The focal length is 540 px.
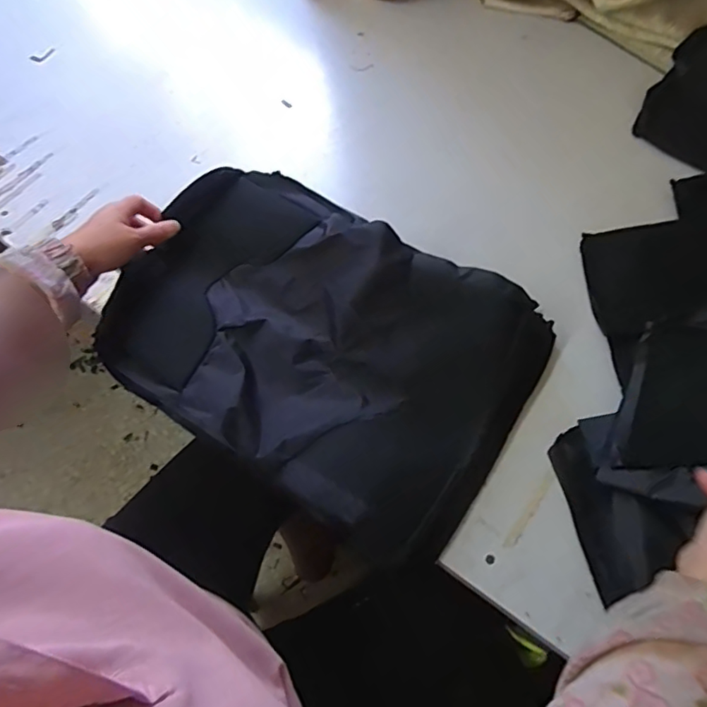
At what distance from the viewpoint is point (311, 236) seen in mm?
594

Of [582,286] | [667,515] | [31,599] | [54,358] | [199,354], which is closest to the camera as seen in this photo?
[31,599]

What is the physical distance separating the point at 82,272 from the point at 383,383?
31.2 centimetres

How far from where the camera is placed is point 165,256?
2.003 ft

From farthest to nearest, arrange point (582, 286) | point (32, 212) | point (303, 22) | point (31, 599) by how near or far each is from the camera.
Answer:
point (303, 22)
point (32, 212)
point (582, 286)
point (31, 599)

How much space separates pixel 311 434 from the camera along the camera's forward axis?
51.9 cm

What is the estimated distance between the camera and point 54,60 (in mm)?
853

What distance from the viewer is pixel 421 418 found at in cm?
53.3

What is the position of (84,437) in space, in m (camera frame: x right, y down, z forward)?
(-0.659, 0.206, 1.329)

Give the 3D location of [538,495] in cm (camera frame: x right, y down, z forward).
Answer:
(18.3, 14.1, 53.7)

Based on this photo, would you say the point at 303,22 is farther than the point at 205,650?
Yes

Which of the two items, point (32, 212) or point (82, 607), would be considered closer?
point (82, 607)

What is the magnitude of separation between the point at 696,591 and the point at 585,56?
776 mm

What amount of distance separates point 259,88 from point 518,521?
691 millimetres

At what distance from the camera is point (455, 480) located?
1.674ft

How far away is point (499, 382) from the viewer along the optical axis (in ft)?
1.742

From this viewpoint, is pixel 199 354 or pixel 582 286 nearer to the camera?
pixel 199 354

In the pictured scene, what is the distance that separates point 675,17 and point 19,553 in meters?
1.031

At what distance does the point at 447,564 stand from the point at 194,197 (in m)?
0.472

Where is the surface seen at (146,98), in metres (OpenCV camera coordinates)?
(-0.307, -0.378, 0.805)

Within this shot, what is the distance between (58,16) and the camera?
2.924 feet

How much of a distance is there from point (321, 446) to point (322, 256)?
0.202m

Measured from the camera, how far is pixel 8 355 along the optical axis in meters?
1.350
